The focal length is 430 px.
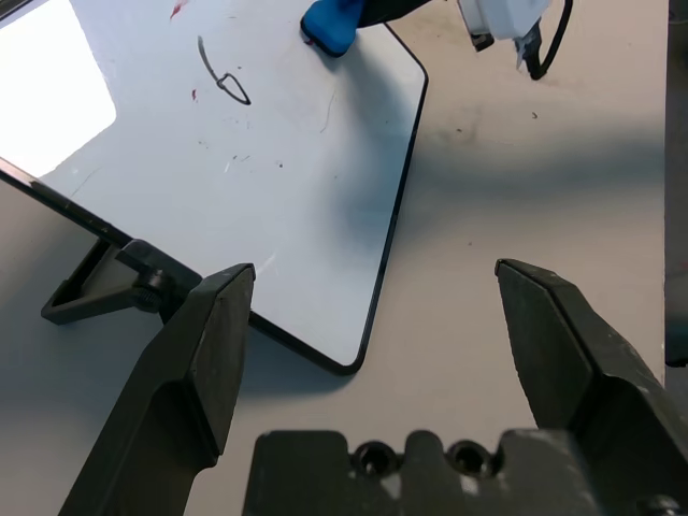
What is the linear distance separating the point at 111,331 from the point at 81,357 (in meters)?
0.013

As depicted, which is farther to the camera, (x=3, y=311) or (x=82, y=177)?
(x=3, y=311)

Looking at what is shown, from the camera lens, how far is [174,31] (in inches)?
5.39

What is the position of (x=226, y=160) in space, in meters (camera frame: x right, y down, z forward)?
(-0.038, -0.032, 0.136)

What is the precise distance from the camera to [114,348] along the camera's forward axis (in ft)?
0.500

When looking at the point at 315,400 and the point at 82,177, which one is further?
the point at 315,400

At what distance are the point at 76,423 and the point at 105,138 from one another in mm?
93

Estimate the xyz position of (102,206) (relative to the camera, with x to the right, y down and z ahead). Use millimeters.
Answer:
(-61, -13, 106)

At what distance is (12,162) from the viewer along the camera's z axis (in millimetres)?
96

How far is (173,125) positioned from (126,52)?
2.4 cm

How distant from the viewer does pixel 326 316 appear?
0.475 feet

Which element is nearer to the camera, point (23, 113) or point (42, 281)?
point (23, 113)

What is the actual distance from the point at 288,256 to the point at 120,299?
0.052 meters

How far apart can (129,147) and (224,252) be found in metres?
0.038

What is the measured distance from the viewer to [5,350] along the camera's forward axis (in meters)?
0.150

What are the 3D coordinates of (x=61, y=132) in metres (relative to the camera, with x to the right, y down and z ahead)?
(-0.071, -0.032, 0.105)

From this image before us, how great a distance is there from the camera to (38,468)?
0.430 feet

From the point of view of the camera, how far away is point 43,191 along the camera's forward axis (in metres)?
0.098

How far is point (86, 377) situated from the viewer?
0.480 feet

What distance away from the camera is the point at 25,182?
9.6cm

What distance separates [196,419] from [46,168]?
72mm
